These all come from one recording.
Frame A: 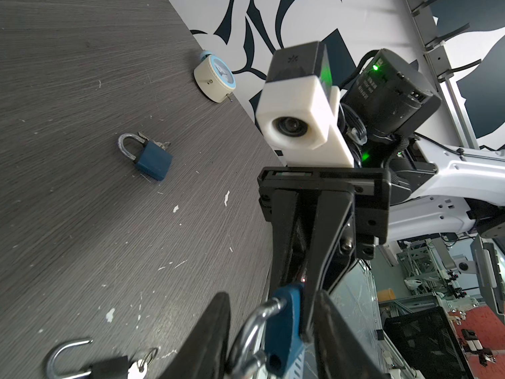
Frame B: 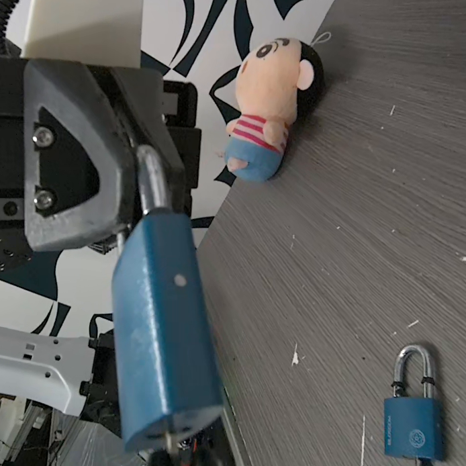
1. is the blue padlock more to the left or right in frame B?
right
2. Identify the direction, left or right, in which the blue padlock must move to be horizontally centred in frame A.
right
